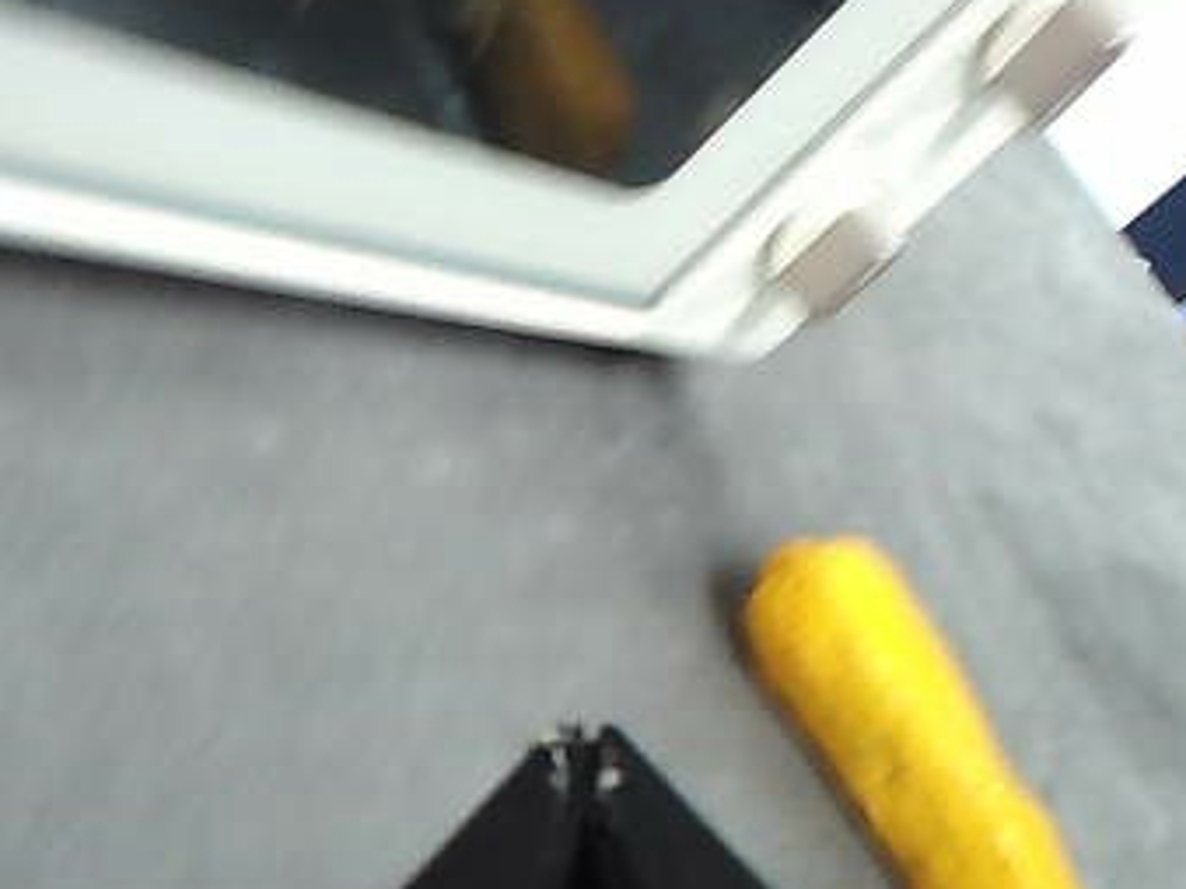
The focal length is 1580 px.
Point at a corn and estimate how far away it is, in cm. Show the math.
Position in the image: (848, 649)
Edge pixels: (867, 822), (994, 741)
Apparent size = √((994 − 867)² + (822 − 741)²) = 151 px
Physical size ≈ 3.9 cm
Depth = focal length × physical size ÷ apparent size = 1580 × 3.9 ÷ 151 = 40.8 cm
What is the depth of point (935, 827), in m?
0.397
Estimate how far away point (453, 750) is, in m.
0.331
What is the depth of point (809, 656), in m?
0.410
